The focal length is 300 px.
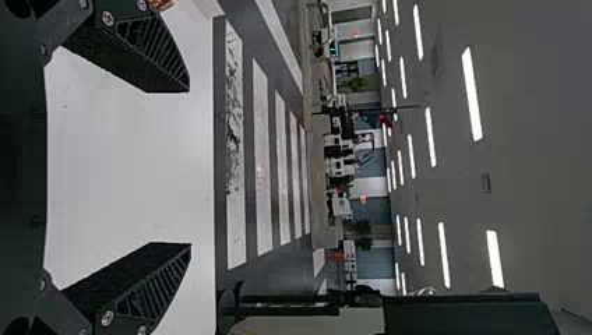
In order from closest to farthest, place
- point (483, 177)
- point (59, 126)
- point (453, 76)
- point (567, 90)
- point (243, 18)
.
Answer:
point (59, 126)
point (567, 90)
point (243, 18)
point (483, 177)
point (453, 76)

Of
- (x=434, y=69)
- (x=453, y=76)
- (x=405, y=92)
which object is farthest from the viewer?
(x=405, y=92)

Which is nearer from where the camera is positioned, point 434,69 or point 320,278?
point 434,69

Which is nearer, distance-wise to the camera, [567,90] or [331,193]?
[567,90]

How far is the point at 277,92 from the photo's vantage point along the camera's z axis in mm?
4549

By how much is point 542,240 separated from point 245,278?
108.17 inches

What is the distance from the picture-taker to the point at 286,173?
4.787 meters

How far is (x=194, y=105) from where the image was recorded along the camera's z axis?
677 millimetres

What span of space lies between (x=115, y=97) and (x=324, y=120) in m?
6.734

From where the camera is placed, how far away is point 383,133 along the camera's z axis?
12996 mm

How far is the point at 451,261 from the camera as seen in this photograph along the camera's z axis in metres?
5.567

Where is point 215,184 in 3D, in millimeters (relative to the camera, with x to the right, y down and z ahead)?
(-667, 147, 2381)

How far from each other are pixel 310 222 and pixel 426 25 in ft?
15.595

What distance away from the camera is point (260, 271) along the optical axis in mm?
3242

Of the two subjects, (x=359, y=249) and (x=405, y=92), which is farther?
(x=359, y=249)

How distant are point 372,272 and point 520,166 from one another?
36.319 ft

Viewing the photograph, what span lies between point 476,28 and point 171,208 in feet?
14.833

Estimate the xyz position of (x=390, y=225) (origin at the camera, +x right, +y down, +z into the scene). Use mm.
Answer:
(3839, 2545, 13007)

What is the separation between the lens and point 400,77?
9218mm

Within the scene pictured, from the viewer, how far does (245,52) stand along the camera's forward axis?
10.747 ft

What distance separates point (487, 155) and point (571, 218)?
1534 millimetres

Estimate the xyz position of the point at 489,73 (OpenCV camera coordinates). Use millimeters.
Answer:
(2236, -1104, 3568)

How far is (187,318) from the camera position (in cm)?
58.3
